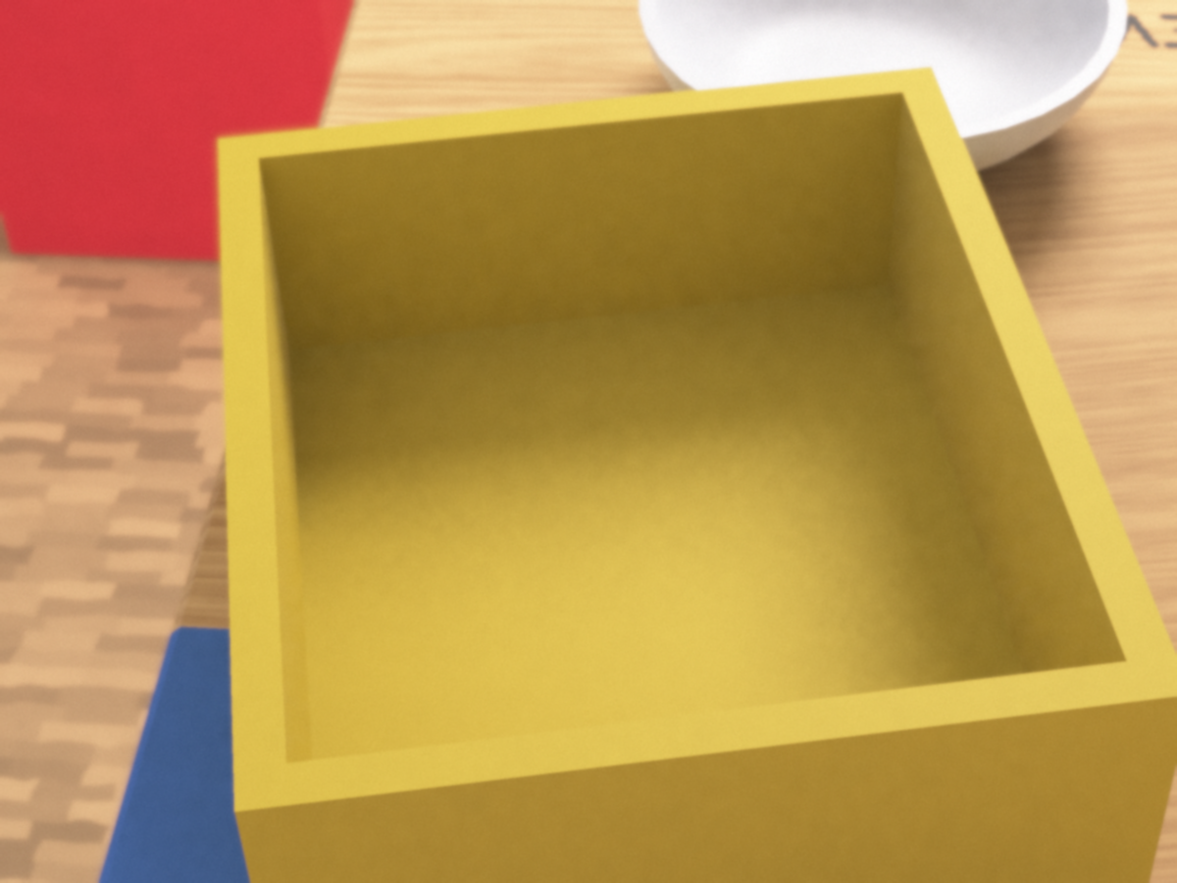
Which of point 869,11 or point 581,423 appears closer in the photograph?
point 581,423

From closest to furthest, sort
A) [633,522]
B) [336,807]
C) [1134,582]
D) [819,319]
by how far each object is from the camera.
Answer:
[336,807], [1134,582], [633,522], [819,319]

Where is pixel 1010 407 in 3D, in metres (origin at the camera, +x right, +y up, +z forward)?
(0.064, 0.005, 0.353)

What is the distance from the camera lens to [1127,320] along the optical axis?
42.7 cm

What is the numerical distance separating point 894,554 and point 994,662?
2.7cm

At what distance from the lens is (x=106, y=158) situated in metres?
1.705

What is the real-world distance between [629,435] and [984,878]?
112mm

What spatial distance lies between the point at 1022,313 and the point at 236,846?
14.4 cm

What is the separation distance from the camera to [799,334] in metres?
0.423

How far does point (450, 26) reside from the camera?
50.4 centimetres

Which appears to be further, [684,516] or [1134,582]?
[684,516]

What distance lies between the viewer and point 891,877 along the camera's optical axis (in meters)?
0.323

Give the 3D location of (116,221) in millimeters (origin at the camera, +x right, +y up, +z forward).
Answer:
(-354, 165, 1745)

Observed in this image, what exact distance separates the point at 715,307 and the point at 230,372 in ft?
0.356

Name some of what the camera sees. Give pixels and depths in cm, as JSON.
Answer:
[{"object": "tray", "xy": [668, 508], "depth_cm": 39.1}]

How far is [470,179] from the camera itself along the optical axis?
0.402 m

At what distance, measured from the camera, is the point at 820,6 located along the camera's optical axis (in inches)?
19.47

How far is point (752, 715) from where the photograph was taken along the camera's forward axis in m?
0.303
